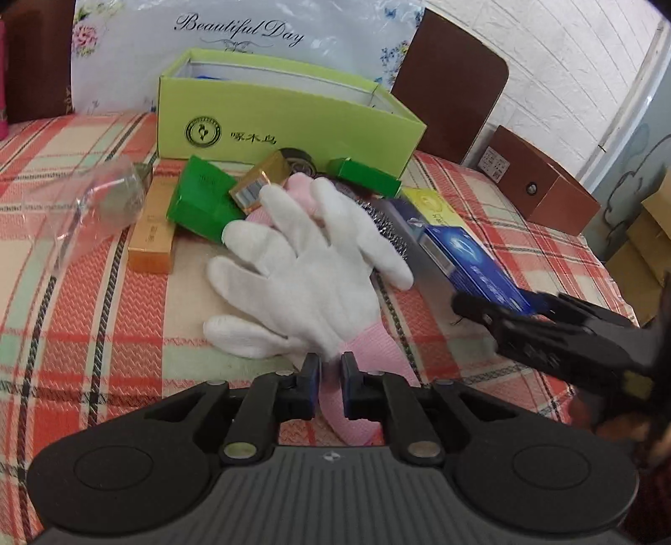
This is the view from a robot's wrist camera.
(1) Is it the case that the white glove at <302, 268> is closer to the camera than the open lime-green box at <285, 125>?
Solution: yep
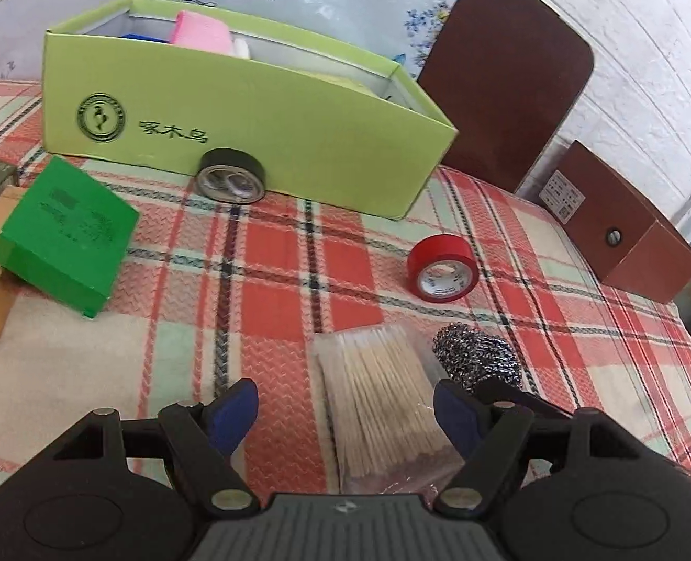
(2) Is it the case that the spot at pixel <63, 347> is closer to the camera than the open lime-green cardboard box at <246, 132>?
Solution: yep
